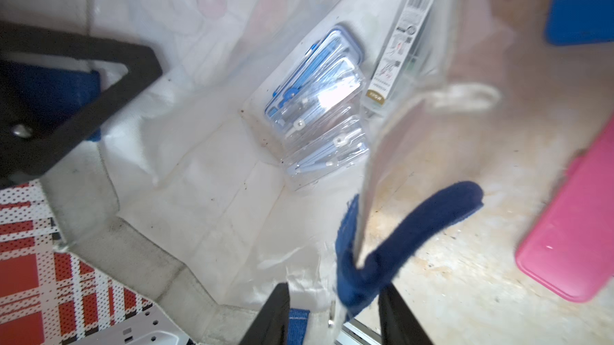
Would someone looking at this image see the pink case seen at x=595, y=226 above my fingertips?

Yes.

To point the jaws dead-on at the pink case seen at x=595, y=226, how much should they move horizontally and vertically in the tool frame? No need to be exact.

0.20 m right and 0.03 m down.

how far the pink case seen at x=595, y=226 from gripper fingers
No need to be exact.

Approximately 0.22 m.

